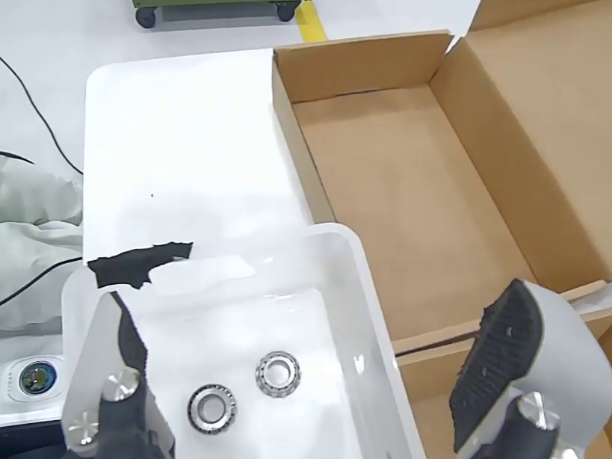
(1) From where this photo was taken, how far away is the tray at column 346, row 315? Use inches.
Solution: Around 11.4 in.
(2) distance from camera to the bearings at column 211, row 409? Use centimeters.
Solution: Roughly 28.2 cm from the viewpoint.
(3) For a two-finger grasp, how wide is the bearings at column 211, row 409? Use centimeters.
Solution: 3.7 cm
